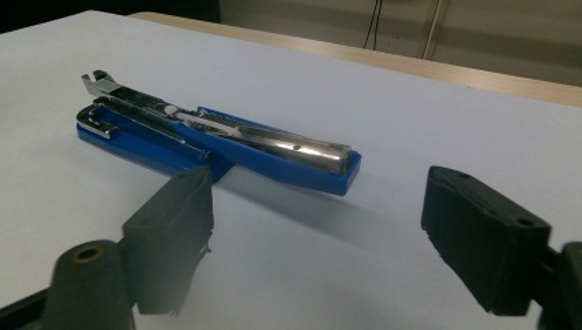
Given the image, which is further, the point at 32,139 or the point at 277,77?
the point at 277,77

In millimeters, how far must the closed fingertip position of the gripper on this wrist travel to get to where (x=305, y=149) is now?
43

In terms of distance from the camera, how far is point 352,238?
15.7 cm

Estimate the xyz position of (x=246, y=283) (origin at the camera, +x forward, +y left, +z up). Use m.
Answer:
(0.139, 0.021, -0.056)

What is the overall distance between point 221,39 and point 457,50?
3.910ft

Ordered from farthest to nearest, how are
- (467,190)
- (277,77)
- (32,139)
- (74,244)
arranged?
(277,77) > (32,139) > (74,244) > (467,190)

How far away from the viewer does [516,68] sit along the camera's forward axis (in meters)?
1.178

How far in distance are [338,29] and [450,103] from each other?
1226mm

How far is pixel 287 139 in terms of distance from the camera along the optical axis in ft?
0.527

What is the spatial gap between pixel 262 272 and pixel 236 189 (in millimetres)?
59

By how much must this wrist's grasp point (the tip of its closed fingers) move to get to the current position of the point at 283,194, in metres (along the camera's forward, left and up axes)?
(0.068, 0.013, -0.012)

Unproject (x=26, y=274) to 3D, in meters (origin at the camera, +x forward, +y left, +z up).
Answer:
(0.145, 0.129, -0.054)

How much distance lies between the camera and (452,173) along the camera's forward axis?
8.9 cm

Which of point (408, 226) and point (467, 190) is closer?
point (467, 190)

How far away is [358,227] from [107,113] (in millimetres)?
195

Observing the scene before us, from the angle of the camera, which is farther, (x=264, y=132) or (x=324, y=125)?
(x=324, y=125)

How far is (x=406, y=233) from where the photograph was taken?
0.159 meters

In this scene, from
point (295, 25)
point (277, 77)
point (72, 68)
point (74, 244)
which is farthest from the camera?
point (295, 25)

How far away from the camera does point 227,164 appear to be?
0.193 meters

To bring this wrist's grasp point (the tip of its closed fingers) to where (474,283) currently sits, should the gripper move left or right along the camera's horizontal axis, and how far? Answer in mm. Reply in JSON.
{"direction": "right", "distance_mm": 39}

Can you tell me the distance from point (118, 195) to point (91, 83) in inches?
3.72

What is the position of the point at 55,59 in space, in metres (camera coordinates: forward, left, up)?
(0.345, 0.274, 0.122)

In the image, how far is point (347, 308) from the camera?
0.130m

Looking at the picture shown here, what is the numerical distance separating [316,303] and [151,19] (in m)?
0.574

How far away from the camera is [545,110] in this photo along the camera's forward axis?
0.247 meters

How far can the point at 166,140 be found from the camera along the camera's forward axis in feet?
0.644

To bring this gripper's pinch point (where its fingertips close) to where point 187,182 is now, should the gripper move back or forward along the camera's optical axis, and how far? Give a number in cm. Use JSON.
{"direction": "back", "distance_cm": 2.6}
